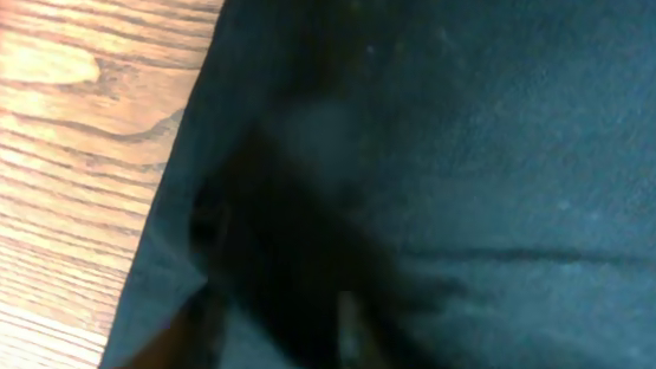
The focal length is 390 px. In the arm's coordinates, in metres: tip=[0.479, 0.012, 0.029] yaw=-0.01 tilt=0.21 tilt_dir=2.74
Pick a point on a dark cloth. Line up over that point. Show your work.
Dark cloth: pixel (473, 128)
Where the gripper would land: (301, 229)
Offset right in the image ≈ 0.046 m
Offset up in the image ≈ 0.037 m
Image right, in the arm's axes = (cos(yaw), sin(yaw)) = (cos(-0.01), sin(-0.01)) = (1.000, -0.010)
Image up, in the arm's axes = (-sin(yaw), cos(yaw)) = (0.010, 1.000)
Move = offset right * image right + offset up * image up = 0.046 * (1.000, -0.010) + 0.037 * (0.010, 1.000) = (0.046, 0.037) m
Goal = tip + move = (0.479, 0.012) + (0.046, 0.037) = (0.525, 0.049) m
Length of the move = sqrt(0.046^2 + 0.037^2) = 0.059 m
Lined up before the move (within 0.02 m)? 0.059 >= 0.02, so no
